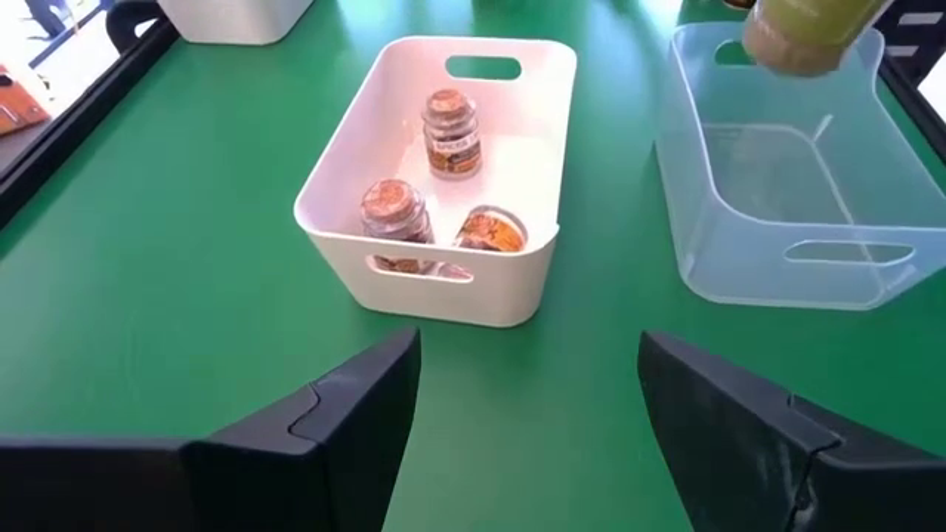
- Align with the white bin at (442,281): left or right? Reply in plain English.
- To bring the tool in line with the white bin at (442,281), nudge it left.
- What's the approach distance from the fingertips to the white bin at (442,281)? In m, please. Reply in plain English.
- Along the tool axis, the white bin at (442,281) sits beyond the tool tip by 0.140 m.
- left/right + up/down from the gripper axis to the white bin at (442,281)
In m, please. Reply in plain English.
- The alignment correction needed for the white bin at (442,281) in the tool frame is 0.029 m to the left and 0.037 m down.
